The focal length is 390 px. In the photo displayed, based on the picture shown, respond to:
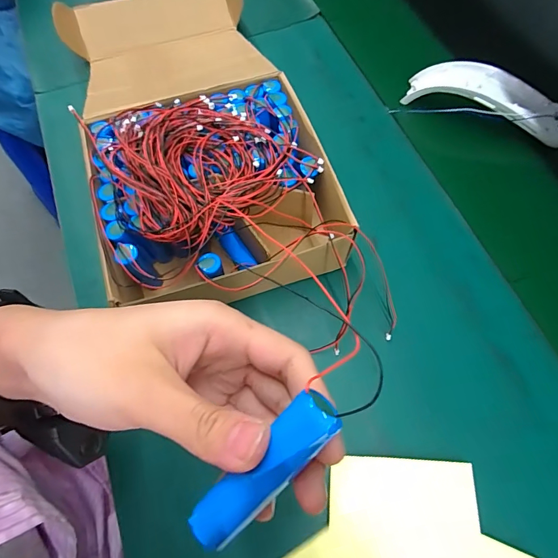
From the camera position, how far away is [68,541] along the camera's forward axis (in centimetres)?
23.0

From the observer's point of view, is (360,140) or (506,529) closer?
(506,529)

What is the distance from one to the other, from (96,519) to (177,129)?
1.138 ft

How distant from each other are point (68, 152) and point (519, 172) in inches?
20.81

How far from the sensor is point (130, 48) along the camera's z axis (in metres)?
0.51

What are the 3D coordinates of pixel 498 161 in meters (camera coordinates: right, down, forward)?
(0.273, -0.146, 0.469)

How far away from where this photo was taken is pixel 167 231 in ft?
0.96

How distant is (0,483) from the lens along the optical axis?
0.19 meters

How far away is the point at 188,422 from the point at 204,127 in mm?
281

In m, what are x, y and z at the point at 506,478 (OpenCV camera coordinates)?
(0.178, 0.156, 0.303)

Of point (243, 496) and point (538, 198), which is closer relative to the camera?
point (243, 496)

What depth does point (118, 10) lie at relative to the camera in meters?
0.50

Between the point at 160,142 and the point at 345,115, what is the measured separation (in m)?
0.23

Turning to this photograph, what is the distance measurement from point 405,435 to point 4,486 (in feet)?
0.87

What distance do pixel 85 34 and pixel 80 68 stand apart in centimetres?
4.5

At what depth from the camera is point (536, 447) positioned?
0.32 m

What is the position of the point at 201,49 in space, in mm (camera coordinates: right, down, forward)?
(-105, -310, 515)

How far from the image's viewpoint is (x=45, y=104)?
0.47m

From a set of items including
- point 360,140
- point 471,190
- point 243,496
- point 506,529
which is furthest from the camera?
point 471,190

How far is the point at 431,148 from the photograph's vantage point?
50.5 cm

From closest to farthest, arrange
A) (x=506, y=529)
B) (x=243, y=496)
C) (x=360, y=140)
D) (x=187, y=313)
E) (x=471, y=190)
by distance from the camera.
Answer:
(x=243, y=496) < (x=187, y=313) < (x=506, y=529) < (x=360, y=140) < (x=471, y=190)

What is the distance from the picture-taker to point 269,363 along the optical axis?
0.16m

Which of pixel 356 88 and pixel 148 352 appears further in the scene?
pixel 356 88
